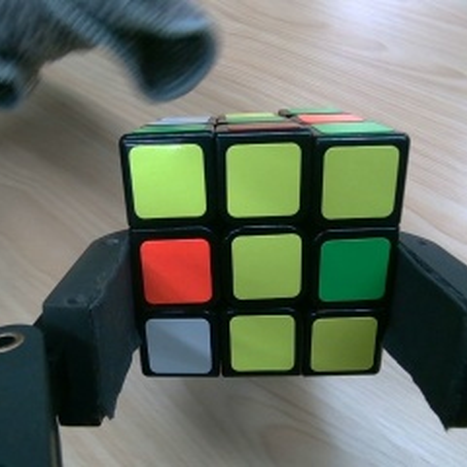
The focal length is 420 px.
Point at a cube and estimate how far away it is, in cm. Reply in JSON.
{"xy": [261, 253], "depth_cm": 8.4}
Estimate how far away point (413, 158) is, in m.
0.207
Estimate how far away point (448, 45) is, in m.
0.262
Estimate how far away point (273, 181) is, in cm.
8.0
